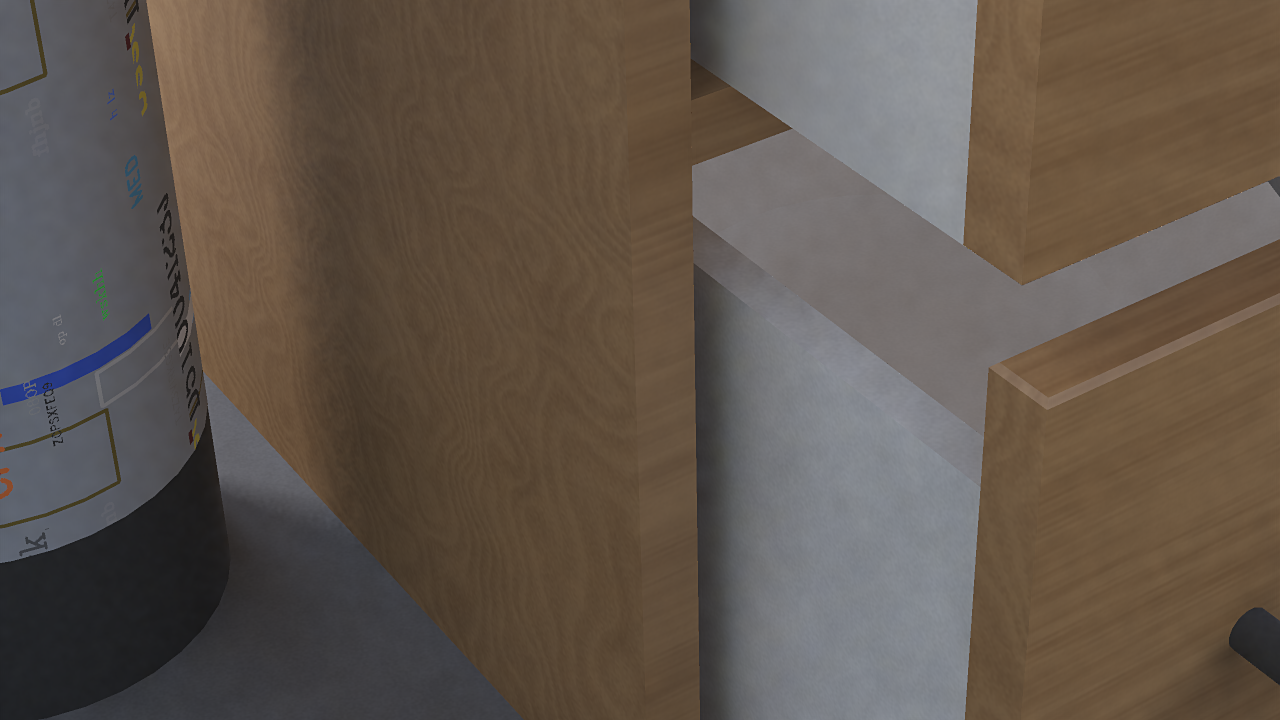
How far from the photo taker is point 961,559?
1.224 feet

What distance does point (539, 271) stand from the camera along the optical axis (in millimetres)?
417

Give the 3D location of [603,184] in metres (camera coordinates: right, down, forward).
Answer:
(-0.006, -0.027, 0.387)

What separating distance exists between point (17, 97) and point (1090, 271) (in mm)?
261

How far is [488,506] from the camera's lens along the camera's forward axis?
1.543 feet

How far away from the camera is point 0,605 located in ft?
1.57

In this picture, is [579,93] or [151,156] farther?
[151,156]

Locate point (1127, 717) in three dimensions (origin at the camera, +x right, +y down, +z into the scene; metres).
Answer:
(0.074, 0.054, 0.387)

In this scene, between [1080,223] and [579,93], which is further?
[579,93]

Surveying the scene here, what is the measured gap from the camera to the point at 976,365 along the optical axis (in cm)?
55.3

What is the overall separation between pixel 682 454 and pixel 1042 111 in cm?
11.5

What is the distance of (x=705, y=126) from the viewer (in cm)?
38.3

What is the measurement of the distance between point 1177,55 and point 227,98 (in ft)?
0.79

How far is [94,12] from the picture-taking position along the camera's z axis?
433 mm

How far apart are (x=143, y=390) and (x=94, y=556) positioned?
3.4 centimetres

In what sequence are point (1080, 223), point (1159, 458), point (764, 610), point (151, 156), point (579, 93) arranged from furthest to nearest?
point (151, 156), point (764, 610), point (579, 93), point (1159, 458), point (1080, 223)

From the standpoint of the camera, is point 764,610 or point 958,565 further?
point 764,610

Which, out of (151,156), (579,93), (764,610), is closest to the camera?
(579,93)

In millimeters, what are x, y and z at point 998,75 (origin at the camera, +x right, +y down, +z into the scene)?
(45, -36, 322)

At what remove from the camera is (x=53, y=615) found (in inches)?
19.03

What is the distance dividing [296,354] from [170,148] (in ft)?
0.19

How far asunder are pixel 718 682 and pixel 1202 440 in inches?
4.92

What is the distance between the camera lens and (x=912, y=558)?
38.5 cm
